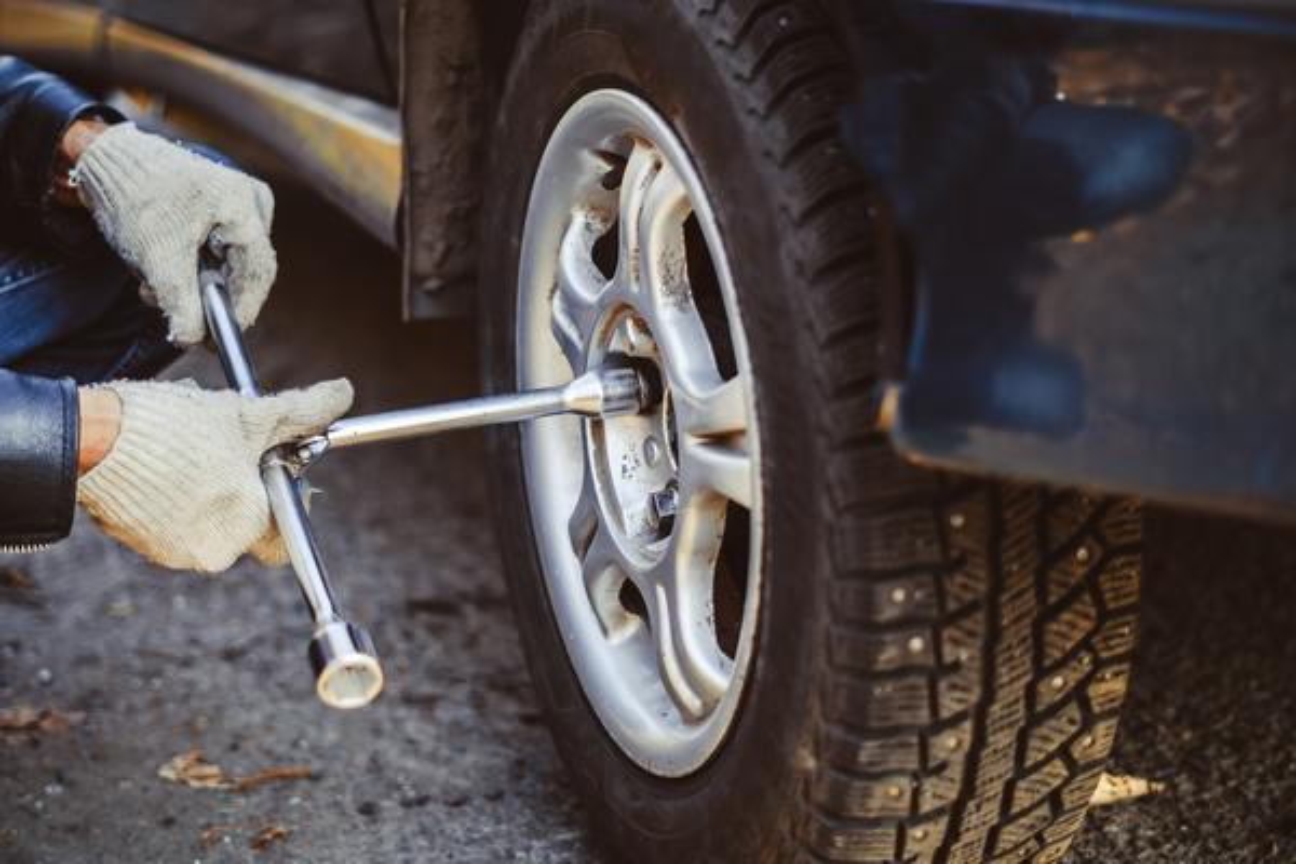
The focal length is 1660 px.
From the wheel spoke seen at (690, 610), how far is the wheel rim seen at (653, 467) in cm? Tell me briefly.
approx 11.0 cm
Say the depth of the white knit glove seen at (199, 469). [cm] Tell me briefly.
Depth: 90.9 cm.
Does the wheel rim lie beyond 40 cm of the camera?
yes
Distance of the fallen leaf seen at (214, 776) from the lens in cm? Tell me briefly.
It's 110.2 cm away.
